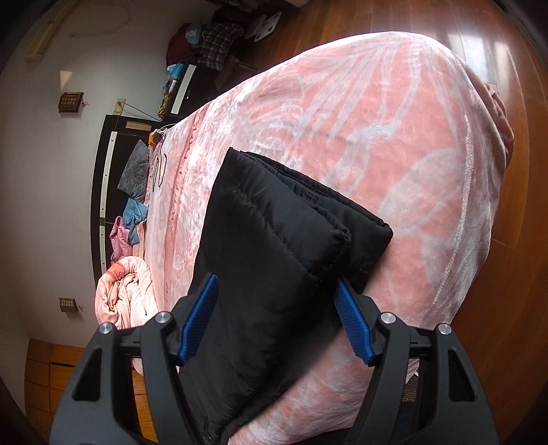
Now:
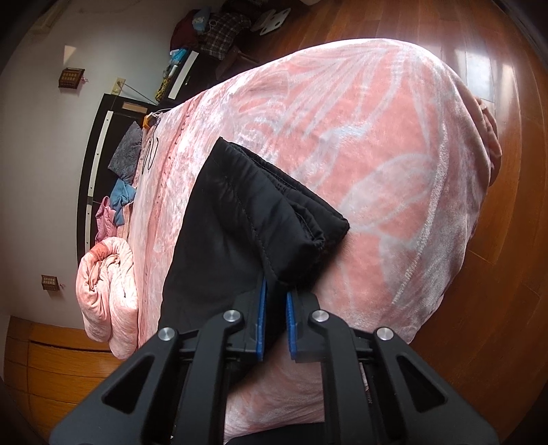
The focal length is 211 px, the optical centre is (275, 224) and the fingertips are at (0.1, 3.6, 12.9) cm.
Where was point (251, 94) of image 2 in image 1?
[261, 100]
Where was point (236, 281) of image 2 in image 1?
[265, 294]
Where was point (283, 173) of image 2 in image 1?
[311, 180]
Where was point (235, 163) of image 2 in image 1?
[247, 171]
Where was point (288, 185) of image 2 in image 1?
[319, 193]
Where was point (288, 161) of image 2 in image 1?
[316, 166]
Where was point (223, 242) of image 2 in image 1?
[247, 255]
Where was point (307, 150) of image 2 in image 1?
[335, 154]
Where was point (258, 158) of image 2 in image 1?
[280, 166]
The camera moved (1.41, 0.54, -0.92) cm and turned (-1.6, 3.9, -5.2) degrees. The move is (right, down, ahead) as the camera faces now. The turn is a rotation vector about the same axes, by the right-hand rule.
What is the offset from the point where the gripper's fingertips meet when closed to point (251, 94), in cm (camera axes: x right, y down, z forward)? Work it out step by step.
Same point in image 1: (261, 100)
Lens distortion: too large to triangulate
Estimated depth ≈ 25.6 cm
Right of the camera ≈ -3.4 cm
Down from the camera ≈ -18.5 cm
From the fingertips = (right, down, depth) - fingertips = (-3.4, -18.5, 25.6) - (0.1, 3.6, 12.9) = (-3.5, -22.1, 12.7) cm
Is that point where the fingertips would close? no
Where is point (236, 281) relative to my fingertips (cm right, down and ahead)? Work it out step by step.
Same point in image 1: (265, 294)
Lens distortion: small
With the camera's turn undone = (265, 294) rotated by (1.6, -3.9, 5.2) degrees = (245, 286)
Shift in x = 245 - 236 = 9 px, too small to triangulate
Estimated depth ≈ 17.1 cm
Right of the camera ≈ -3.3 cm
Down from the camera ≈ 4.8 cm
From the fingertips = (right, down, depth) - fingertips = (-3.3, 4.8, 17.1) - (0.1, 3.6, 12.9) = (-3.4, 1.2, 4.2) cm
Is that point where the fingertips would close? no
